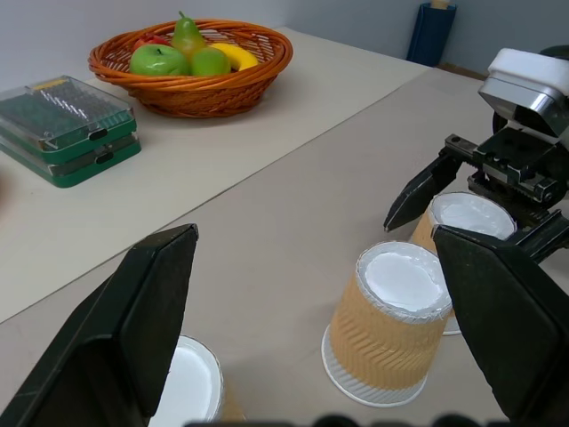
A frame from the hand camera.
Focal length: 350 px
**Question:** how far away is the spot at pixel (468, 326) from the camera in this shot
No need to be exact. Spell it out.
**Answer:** Three inches

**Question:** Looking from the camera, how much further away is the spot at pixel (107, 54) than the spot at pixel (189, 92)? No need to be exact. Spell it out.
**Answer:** Three inches

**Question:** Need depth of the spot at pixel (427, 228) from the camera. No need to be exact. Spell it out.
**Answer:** Nine inches

